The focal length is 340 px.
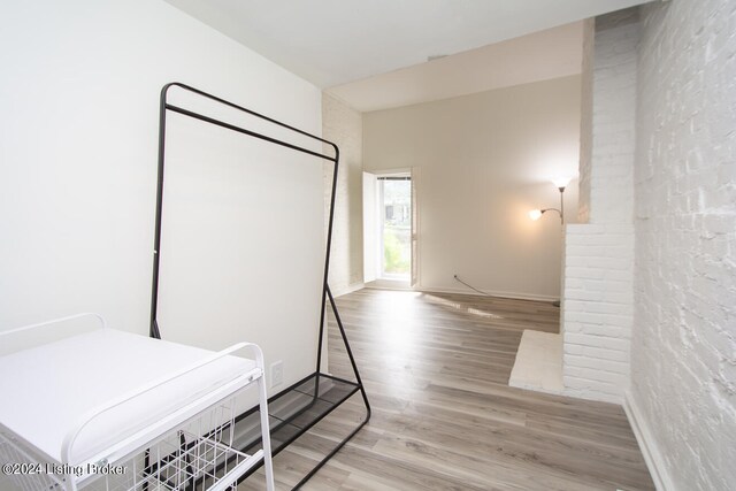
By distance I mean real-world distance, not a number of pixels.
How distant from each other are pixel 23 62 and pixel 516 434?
2.56 metres

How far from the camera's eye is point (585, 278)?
2.18 metres

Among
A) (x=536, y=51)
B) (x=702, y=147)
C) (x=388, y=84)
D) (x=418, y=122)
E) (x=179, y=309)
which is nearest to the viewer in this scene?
(x=702, y=147)

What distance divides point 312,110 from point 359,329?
232 cm

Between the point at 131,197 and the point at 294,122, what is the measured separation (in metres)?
1.09

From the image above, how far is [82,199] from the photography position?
3.85 feet

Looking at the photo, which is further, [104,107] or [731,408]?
[104,107]

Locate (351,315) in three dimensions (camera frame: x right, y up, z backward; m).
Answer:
(-0.21, -0.88, -4.24)

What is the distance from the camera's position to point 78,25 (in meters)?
1.15

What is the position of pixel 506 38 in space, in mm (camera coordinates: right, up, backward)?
(705, 1053, -1725)

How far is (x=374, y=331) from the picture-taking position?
142 inches

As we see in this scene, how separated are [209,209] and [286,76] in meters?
0.98

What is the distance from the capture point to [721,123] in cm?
104

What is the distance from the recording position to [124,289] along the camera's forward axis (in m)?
1.30

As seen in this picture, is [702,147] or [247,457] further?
[702,147]

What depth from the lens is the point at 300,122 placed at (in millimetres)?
2158

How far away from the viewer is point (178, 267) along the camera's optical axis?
1.49 m

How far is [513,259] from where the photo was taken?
4.91m

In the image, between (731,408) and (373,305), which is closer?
(731,408)

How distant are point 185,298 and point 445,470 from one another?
4.67 feet

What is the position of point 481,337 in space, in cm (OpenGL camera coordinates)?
(111, -90, -332)

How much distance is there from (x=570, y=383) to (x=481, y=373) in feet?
1.92

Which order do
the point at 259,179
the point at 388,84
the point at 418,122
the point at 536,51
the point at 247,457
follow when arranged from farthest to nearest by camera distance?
the point at 418,122 → the point at 388,84 → the point at 536,51 → the point at 259,179 → the point at 247,457
